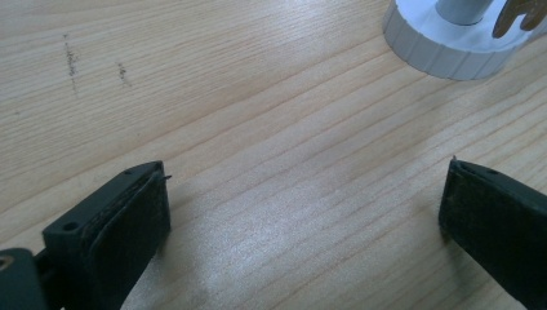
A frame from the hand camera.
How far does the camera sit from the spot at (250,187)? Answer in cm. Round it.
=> 10 cm.
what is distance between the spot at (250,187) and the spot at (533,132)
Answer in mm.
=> 112 mm.
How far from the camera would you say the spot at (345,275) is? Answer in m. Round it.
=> 0.09 m.
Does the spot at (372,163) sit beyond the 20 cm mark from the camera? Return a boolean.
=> False
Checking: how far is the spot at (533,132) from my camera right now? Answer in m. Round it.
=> 0.11 m.
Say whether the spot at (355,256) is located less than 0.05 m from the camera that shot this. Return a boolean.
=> False
